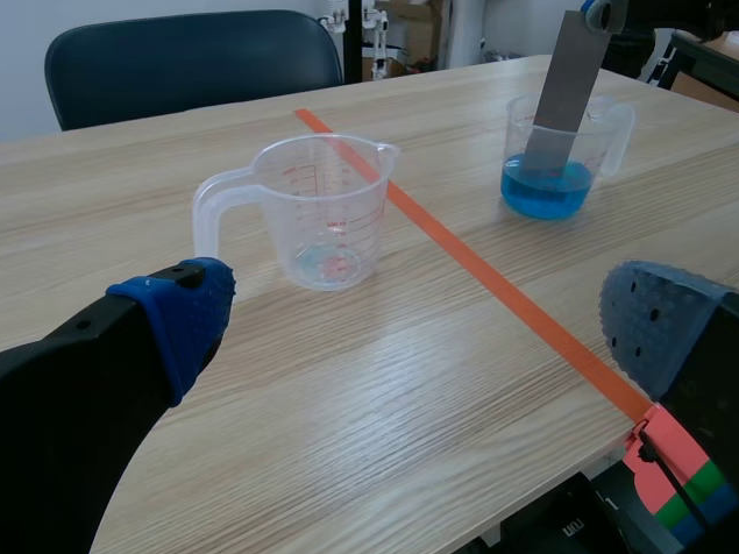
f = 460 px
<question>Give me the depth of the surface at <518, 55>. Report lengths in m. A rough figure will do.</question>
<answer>2.47 metres</answer>
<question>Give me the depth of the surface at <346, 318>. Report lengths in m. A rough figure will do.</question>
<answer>0.31 metres</answer>
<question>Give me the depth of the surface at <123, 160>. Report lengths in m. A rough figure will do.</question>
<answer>0.49 metres</answer>
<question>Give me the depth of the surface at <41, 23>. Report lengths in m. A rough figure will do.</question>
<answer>1.37 metres</answer>
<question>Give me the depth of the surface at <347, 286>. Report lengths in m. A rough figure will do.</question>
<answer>0.33 metres</answer>
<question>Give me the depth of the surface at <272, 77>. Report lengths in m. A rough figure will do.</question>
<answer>0.76 metres</answer>
